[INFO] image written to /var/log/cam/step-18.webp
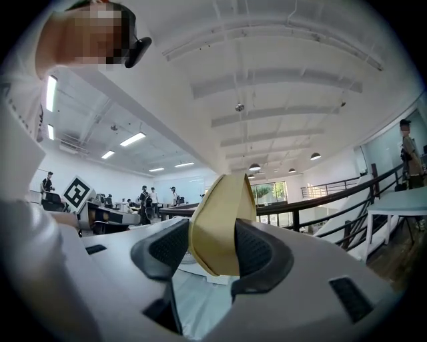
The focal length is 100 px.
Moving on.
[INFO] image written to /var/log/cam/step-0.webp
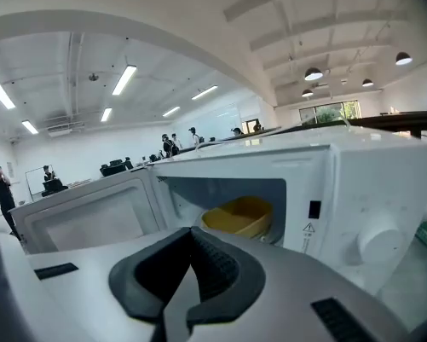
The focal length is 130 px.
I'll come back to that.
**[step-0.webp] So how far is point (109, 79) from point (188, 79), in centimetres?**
Best guess: 311 cm.

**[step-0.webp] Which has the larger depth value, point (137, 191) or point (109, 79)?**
It's point (109, 79).

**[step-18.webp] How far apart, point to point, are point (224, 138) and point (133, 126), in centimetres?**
approx 394 cm

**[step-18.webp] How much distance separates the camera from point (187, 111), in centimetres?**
Maybe 205 cm.

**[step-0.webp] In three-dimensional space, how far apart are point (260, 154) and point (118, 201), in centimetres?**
roughly 31 cm

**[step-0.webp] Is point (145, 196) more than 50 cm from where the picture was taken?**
nope

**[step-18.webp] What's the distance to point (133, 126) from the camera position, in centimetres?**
The depth is 312 cm.

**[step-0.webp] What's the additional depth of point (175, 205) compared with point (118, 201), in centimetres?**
Point (175, 205) is farther by 12 cm.

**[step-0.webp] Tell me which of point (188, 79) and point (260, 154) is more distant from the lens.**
Looks like point (188, 79).

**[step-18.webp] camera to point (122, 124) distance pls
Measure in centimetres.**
It's 286 cm away.

